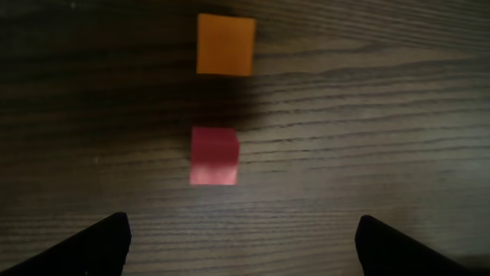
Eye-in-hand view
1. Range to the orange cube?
11.1 cm
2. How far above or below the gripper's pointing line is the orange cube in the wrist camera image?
up: 6.8 cm
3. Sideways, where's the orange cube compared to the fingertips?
left: 1.0 cm
